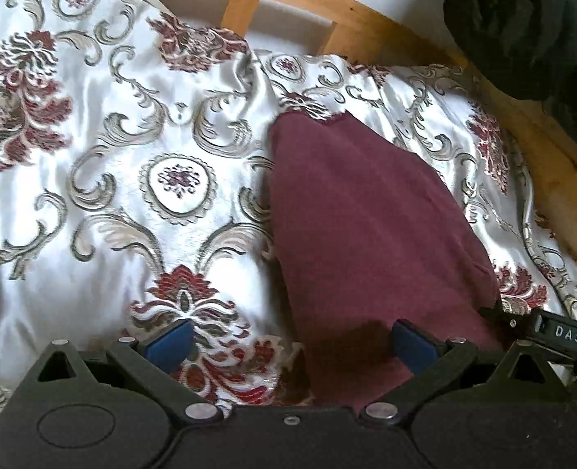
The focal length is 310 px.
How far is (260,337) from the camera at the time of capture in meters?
0.20

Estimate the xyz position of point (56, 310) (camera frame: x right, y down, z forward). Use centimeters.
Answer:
(-14.2, 4.4, 14.5)

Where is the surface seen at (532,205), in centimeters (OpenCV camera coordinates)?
(42.6, -5.7, 41.2)

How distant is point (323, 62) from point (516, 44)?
12.49 inches

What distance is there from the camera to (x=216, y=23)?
0.41 metres

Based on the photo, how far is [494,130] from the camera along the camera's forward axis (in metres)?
0.45

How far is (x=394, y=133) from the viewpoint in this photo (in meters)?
0.39

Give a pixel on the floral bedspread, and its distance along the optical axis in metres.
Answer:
[124, 162], 0.227 metres

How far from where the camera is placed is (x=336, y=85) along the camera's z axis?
434 millimetres

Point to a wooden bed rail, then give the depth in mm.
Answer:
(371, 18), 450 mm

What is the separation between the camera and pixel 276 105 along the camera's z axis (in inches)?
13.04

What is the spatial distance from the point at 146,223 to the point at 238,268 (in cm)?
7.6

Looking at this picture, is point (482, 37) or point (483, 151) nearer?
point (482, 37)

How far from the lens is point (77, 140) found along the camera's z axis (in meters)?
0.22

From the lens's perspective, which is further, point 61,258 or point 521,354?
point 61,258

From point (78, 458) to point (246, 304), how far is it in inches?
6.85

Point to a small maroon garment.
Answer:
[367,228]

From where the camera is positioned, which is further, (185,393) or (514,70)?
(514,70)

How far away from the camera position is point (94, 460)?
0.118ft

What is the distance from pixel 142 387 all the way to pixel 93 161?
22.1 centimetres
